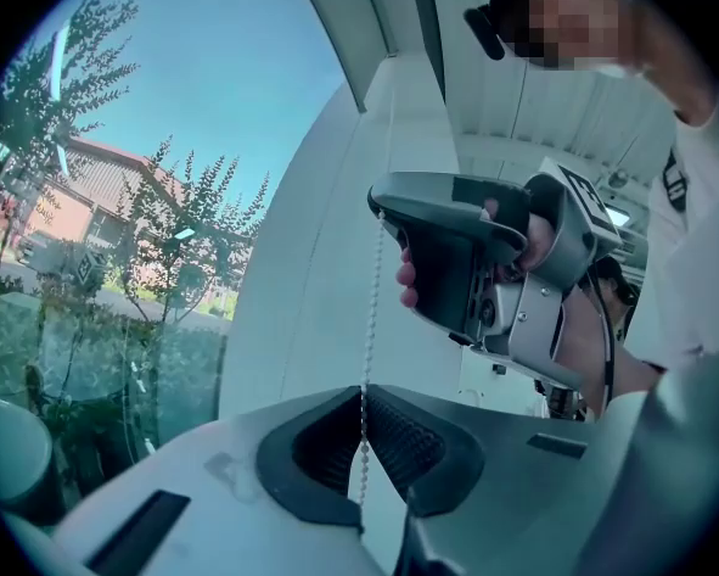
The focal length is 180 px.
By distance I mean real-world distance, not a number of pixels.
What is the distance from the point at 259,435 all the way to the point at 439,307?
124 millimetres

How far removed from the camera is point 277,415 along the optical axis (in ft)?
0.203

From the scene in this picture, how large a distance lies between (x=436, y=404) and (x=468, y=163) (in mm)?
1923

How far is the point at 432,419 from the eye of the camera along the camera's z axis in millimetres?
59

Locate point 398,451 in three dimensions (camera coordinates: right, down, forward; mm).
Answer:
(18, 76, 66)

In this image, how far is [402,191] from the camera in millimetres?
107

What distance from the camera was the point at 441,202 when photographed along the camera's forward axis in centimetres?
9.4

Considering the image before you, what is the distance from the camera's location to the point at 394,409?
7.1cm

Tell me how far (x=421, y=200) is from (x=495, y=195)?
1.67 inches

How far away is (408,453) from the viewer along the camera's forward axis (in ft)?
0.200

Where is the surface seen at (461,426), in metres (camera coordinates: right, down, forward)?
(0.037, 0.050, 0.051)

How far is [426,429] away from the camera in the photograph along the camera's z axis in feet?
0.179

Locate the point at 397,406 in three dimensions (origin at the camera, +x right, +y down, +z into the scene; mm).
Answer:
(17, 53, 72)

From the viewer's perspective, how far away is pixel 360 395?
9.1 centimetres

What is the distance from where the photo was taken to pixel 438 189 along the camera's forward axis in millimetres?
95

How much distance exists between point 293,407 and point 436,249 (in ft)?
0.409

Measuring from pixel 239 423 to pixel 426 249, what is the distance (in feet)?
0.461
